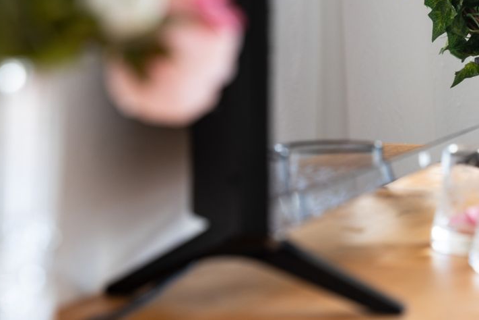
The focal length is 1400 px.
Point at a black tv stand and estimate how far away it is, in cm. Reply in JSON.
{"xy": [252, 250], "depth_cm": 78.9}
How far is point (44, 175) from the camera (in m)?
0.70
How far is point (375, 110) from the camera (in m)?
0.95
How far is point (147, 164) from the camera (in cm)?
87.7
